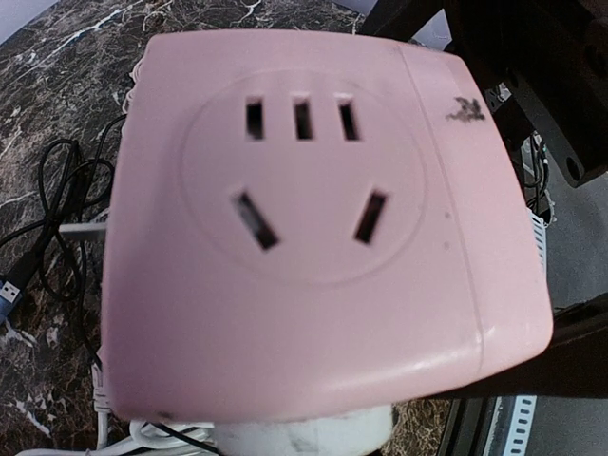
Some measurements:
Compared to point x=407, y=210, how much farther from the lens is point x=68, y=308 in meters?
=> 0.167 m
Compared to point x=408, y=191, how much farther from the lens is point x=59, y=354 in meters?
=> 0.150 m
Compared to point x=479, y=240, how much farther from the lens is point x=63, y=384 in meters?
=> 0.143 m
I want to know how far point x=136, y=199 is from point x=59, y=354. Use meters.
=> 0.242 m
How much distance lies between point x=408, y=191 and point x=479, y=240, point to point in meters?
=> 0.012 m
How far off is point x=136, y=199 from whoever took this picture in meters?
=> 0.034 m
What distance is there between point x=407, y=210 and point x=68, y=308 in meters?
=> 0.259 m
